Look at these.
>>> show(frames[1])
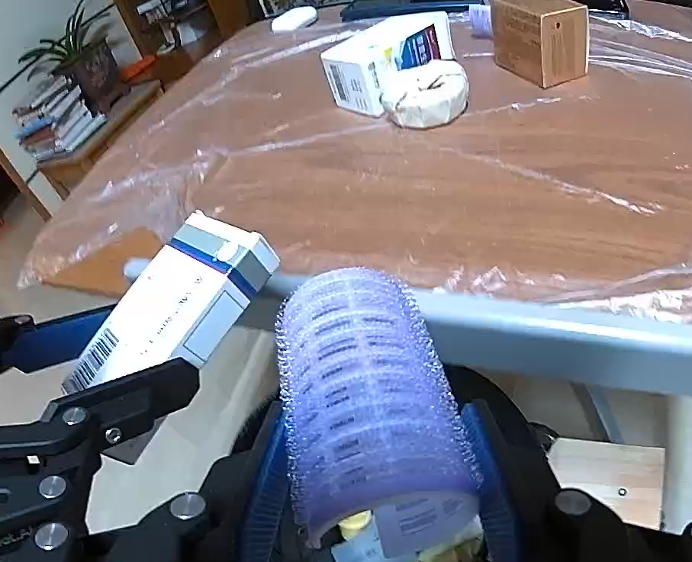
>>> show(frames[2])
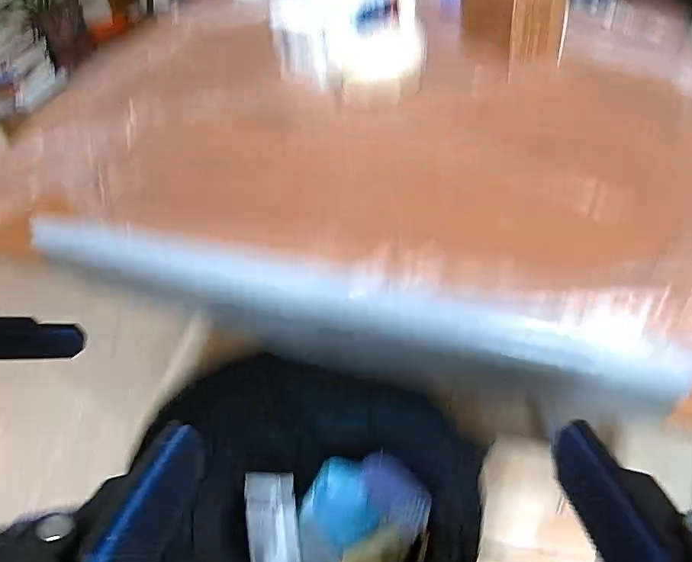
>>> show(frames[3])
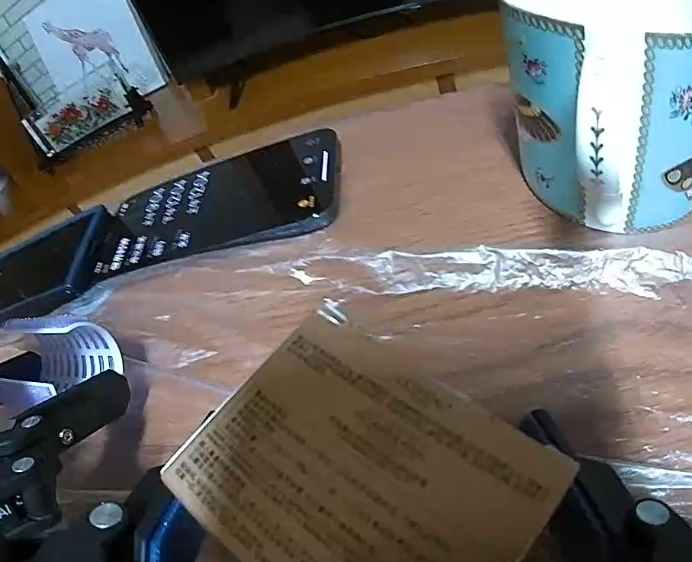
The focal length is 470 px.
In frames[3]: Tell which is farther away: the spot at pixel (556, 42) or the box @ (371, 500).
the spot at pixel (556, 42)
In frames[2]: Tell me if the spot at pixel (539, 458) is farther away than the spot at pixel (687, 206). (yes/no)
yes
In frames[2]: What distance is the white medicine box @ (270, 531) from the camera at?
38.2 centimeters
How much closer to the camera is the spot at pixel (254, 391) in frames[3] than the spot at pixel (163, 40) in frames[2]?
31.9 centimeters
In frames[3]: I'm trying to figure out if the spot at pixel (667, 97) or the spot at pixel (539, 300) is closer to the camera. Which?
the spot at pixel (667, 97)
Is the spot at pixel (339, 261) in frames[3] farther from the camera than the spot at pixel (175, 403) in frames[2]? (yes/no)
no
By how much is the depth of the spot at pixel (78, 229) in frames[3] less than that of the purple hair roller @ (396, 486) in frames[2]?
12.6 centimeters
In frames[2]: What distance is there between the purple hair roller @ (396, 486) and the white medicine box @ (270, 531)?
12.4 centimeters
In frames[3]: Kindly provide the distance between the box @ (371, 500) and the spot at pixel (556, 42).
12.7 centimeters
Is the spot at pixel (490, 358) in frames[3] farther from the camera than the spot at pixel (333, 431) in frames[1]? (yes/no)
yes
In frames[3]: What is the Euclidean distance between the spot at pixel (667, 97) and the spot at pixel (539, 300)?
7.8 centimeters
